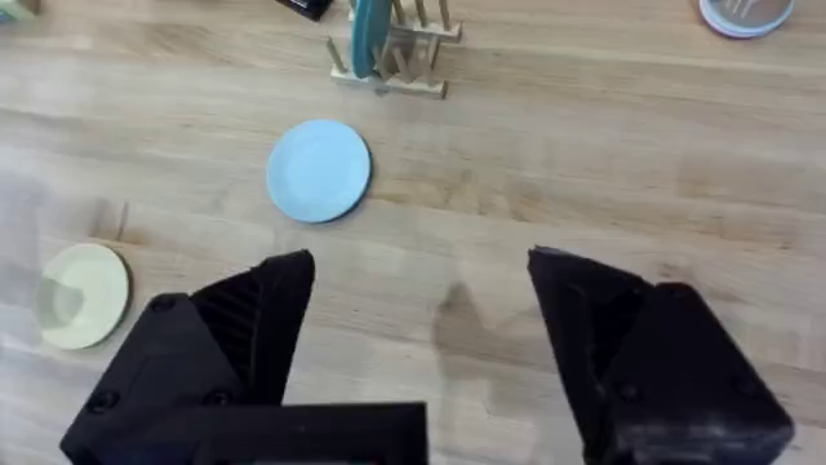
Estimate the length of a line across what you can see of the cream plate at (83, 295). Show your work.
Real span ≈ 11.7 cm
Edges: (84, 243), (84, 348)
Apparent span = 348 − 243 = 105 px
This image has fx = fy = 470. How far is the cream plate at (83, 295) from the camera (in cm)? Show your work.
Depth = focal length × real span ÷ apparent span = 470 × 11.7 ÷ 105 = 52.4 cm
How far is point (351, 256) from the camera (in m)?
0.484
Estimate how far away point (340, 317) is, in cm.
47.3
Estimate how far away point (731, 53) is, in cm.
46.5
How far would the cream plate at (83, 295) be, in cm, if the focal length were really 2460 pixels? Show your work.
Depth = focal length × real span ÷ apparent span = 2460 × 11.7 ÷ 105 = 274.1 cm
